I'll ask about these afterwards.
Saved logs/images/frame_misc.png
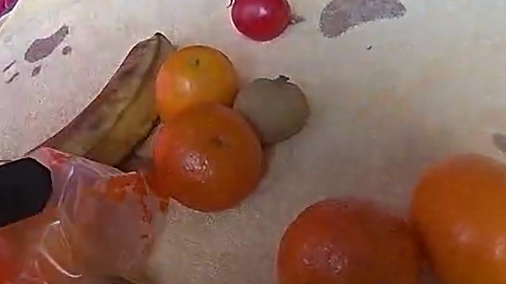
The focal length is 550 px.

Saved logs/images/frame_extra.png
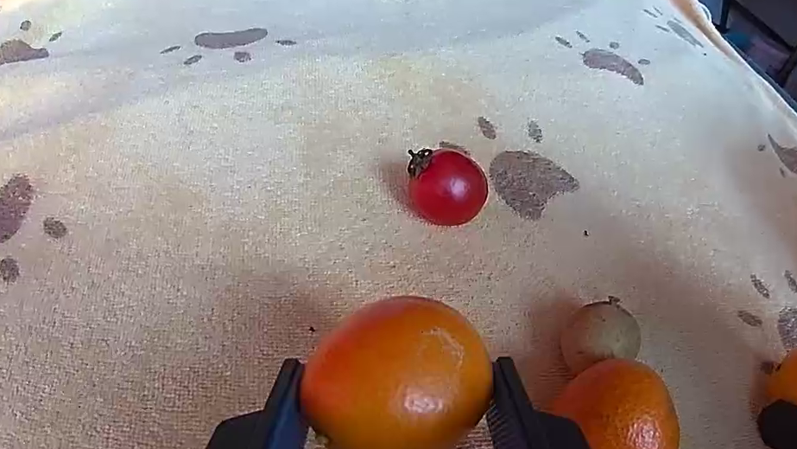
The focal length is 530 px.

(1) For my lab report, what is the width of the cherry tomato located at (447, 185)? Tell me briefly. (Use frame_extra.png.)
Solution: 30 mm or so.
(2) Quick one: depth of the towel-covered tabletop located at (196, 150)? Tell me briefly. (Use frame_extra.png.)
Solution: Around 207 mm.
